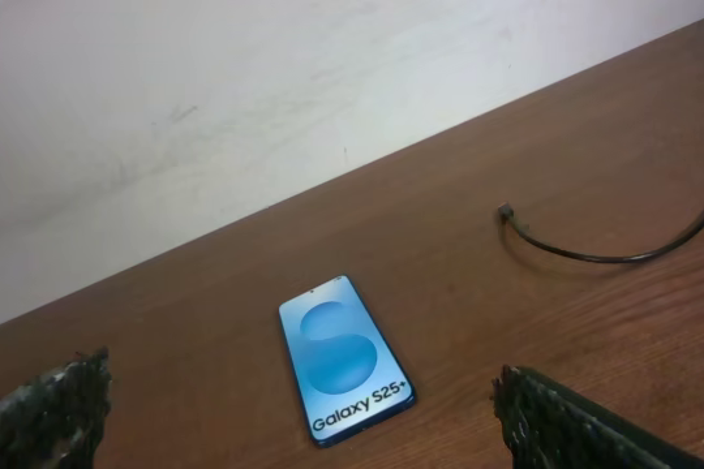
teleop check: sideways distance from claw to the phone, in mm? 30 millimeters right.
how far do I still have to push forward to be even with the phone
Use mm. 155 millimeters.
